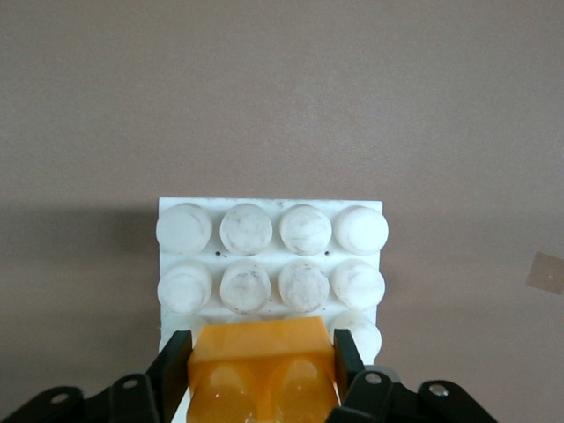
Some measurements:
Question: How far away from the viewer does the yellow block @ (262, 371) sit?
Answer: 14.3 centimeters.

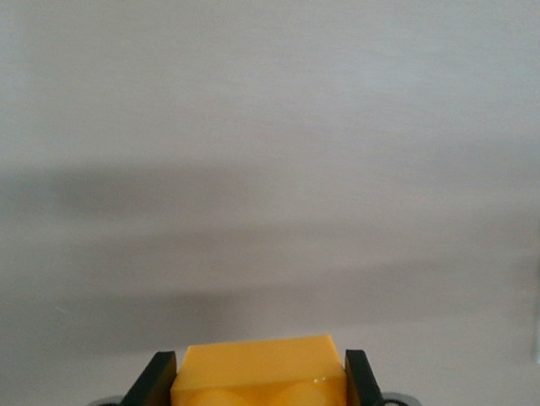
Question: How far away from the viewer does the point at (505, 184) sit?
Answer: 27.1 centimeters.

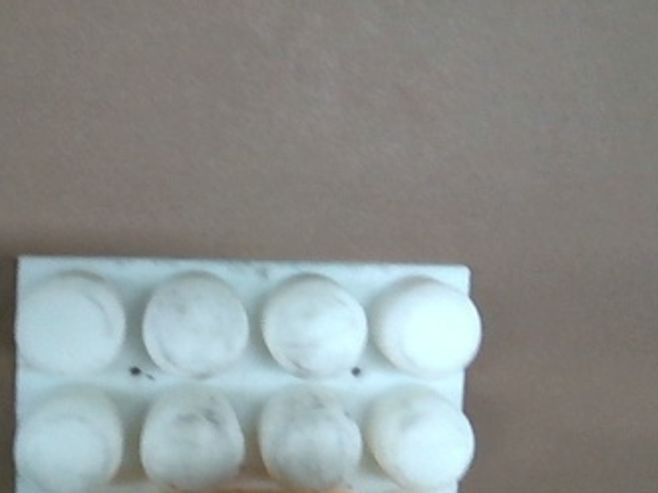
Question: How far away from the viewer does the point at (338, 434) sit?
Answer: 21.0 centimeters.

